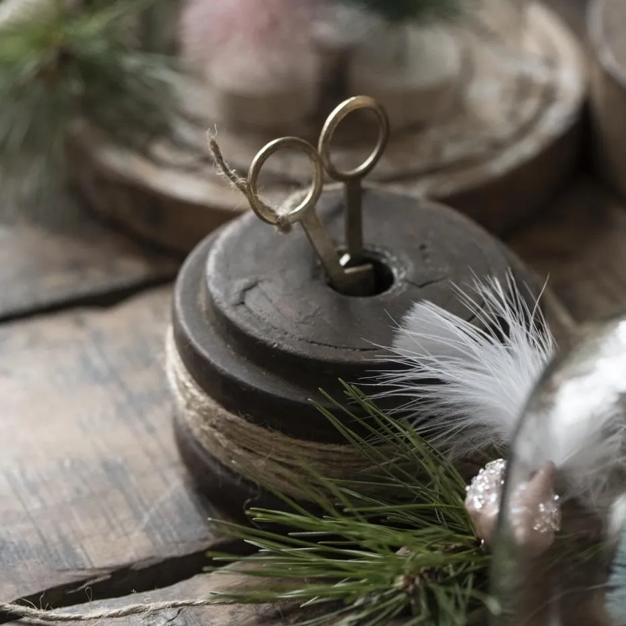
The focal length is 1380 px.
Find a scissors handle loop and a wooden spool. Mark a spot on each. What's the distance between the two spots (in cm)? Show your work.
Scissors handle loop: pixel (307, 198), depth: about 36.5 cm
Wooden spool: pixel (306, 320), depth: about 36.1 cm
Difference across the image: about 3.2 cm
Depth difference = 36.5 - 36.1 = 0.4 cm
Distance = sqrt(difference across the image^2 + depth difference^2) = sqrt(3.2^2 + 0.4^2) = 3.2 cm
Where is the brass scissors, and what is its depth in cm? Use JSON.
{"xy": [305, 210], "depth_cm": 36.3}
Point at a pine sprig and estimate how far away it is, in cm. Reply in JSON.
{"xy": [370, 536], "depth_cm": 33.7}
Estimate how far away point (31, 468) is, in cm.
40.4
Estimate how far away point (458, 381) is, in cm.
34.8
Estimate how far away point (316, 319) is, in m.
0.362
